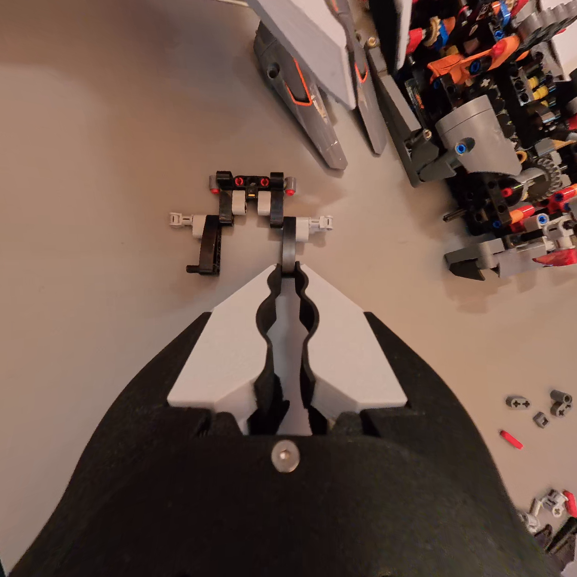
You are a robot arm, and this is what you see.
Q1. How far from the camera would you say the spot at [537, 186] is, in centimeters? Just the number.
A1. 16.1

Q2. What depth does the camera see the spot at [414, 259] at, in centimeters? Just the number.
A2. 17.2

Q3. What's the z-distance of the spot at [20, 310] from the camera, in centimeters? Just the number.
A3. 14.7

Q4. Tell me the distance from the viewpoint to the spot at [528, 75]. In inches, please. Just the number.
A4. 5.9

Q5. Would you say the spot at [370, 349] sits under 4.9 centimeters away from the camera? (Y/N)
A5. N

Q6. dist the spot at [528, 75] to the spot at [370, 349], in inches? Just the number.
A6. 8.1

